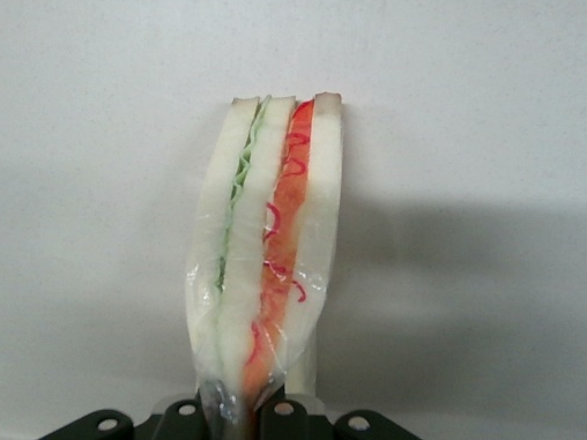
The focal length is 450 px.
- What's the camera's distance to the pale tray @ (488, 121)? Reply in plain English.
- Approximately 190 millimetres.
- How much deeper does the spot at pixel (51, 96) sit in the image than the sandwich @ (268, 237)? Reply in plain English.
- 60 millimetres, approximately.
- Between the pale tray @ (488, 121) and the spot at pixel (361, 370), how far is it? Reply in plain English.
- Estimated: 129 millimetres.
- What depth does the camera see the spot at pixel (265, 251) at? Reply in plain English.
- The camera is 142 millimetres from the spot at pixel (265, 251).
